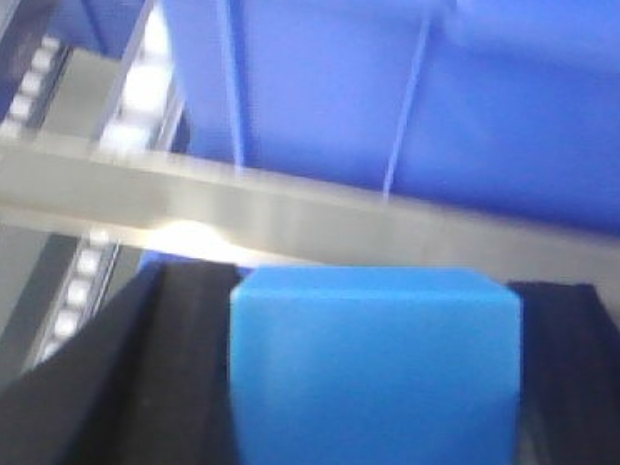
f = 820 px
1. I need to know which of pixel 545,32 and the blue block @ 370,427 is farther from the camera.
Pixel 545,32.
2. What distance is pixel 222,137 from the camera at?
Approx. 36.2 cm.
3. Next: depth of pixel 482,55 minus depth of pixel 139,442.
Approx. 16.3 cm.
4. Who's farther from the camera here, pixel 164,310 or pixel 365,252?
Pixel 365,252.
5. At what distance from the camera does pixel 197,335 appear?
Approx. 10.0 cm.
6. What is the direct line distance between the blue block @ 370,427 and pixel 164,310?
Approx. 3.0 cm.
